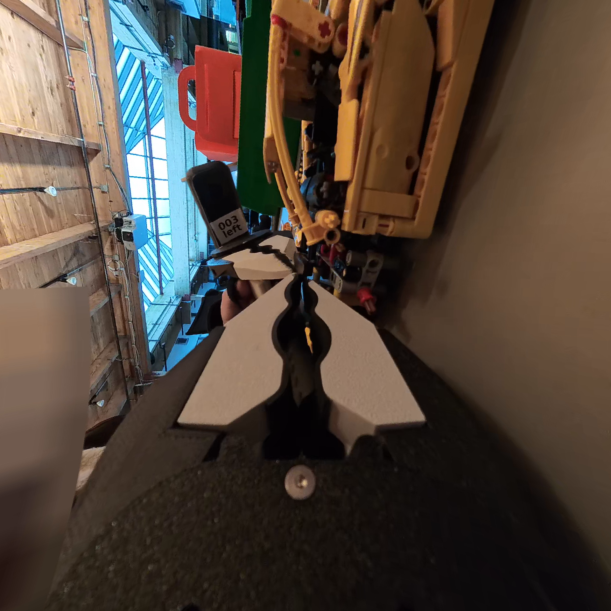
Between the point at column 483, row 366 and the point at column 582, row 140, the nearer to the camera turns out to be the point at column 582, row 140.
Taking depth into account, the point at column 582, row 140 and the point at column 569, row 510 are 9.1 cm apart.
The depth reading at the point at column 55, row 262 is 374.9 cm.
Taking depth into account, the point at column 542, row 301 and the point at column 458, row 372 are 3.7 cm apart.
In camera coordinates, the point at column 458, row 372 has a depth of 9.6 cm.
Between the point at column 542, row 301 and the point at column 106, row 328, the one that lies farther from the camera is the point at column 106, row 328.
